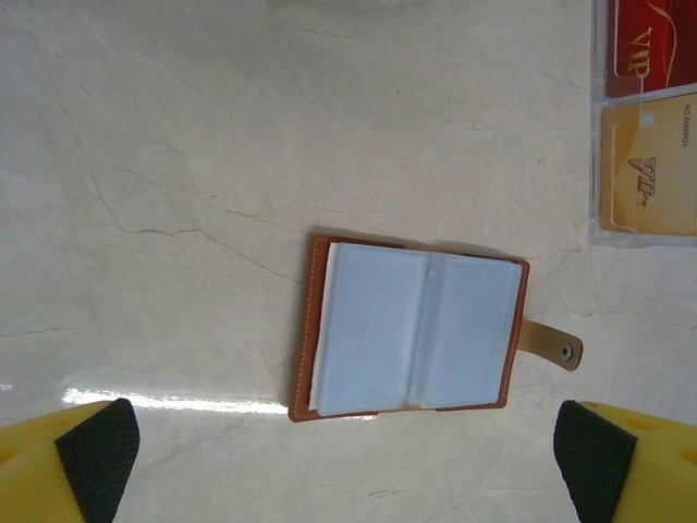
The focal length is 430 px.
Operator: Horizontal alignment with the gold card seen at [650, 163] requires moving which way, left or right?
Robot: right
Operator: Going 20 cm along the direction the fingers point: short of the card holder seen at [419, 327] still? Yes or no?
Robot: no
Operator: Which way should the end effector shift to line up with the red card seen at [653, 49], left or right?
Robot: right
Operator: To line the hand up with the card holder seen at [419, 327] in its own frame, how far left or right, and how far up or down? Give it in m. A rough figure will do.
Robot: right: 0.05 m / down: 0.07 m
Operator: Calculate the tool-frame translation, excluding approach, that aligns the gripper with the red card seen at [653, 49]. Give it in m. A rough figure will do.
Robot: right: 0.20 m / up: 0.08 m
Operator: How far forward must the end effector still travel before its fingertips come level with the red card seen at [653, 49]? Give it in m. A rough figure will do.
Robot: 0.23 m
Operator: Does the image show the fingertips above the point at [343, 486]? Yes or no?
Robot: yes
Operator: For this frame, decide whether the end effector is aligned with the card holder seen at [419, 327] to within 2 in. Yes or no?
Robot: no
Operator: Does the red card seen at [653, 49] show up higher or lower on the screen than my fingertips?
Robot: higher
